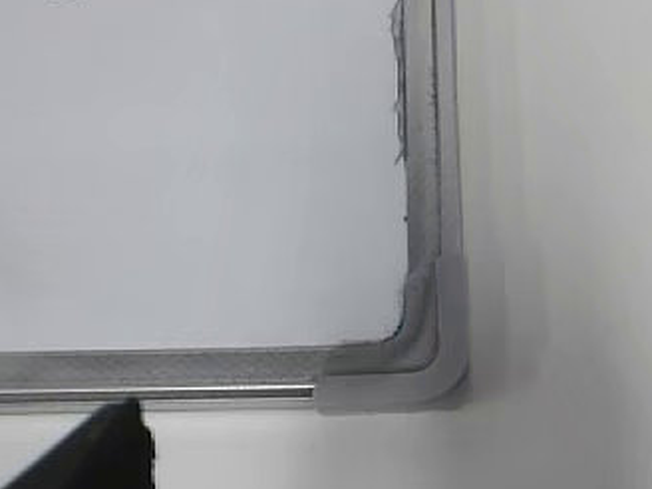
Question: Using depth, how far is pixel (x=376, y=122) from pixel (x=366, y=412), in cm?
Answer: 9.6 centimetres

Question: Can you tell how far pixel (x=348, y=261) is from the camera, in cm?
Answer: 30.8 centimetres

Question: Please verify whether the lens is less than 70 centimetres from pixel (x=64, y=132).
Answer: Yes

